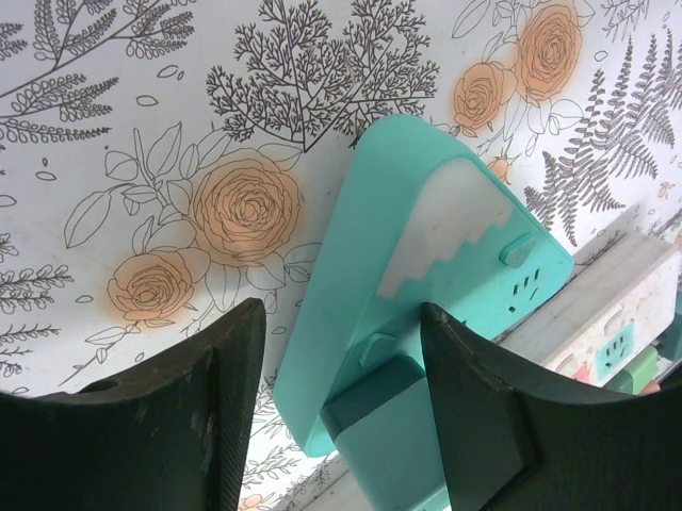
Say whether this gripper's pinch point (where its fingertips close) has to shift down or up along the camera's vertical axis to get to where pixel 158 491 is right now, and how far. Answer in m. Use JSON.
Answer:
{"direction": "down", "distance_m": 0.021}

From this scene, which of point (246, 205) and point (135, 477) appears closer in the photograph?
point (135, 477)

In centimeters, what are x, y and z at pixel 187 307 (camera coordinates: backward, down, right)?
(-15.1, 1.8, -5.4)

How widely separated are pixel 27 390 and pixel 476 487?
0.463 feet

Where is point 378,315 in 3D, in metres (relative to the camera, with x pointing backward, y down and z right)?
(-0.137, 0.020, 0.014)

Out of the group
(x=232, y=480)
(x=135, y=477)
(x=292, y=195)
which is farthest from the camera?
(x=292, y=195)

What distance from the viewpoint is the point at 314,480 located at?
8.97 inches

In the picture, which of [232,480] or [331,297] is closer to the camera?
[232,480]

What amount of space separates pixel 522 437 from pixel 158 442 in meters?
0.056

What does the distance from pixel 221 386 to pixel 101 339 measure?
2.77 inches

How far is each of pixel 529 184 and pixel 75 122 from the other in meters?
0.194

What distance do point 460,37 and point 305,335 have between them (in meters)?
0.128

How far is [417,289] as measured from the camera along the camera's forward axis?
0.140m

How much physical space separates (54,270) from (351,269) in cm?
9.1

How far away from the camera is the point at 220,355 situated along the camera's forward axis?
95 millimetres

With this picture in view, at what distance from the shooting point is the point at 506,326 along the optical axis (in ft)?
0.646

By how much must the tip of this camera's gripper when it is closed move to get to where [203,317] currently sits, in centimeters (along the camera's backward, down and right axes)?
(-0.7, 0.4, -5.1)

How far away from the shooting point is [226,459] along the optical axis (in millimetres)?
101

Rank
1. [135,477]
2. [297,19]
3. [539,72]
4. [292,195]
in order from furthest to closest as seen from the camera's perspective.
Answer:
[539,72] > [292,195] > [297,19] > [135,477]

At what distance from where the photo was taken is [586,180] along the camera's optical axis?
230 mm

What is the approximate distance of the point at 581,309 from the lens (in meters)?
0.245

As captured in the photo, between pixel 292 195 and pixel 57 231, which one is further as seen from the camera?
pixel 292 195

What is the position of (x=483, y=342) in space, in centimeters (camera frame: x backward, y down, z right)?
(-10.1, 2.1, 3.6)

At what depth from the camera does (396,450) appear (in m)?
0.132

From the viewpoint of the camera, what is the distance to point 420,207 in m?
0.118

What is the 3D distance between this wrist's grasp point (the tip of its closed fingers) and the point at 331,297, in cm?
0.7

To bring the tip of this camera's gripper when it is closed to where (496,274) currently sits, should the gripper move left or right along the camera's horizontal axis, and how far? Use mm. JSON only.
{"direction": "right", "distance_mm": 61}
